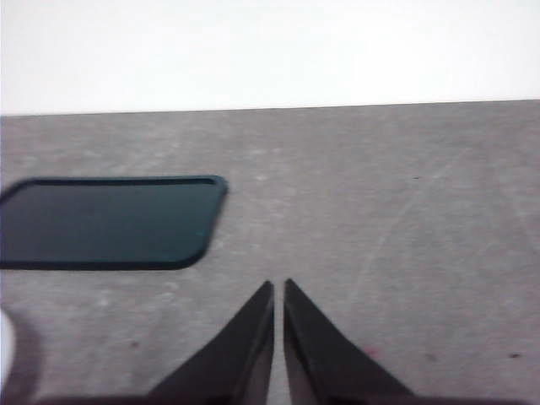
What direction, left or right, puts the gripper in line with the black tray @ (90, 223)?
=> left
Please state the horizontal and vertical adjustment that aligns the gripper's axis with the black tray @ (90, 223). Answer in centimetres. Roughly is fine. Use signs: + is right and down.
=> (-19, 9)
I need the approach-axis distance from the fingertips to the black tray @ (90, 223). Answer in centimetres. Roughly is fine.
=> 25
